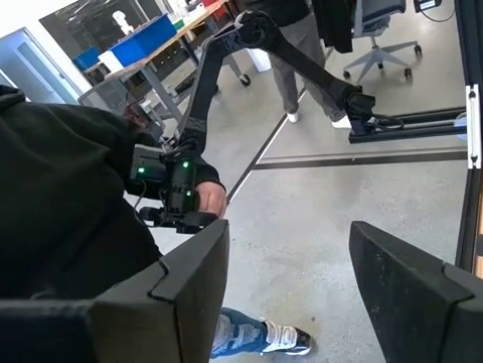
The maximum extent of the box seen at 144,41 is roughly 64.8 cm.
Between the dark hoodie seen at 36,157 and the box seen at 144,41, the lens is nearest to the dark hoodie.
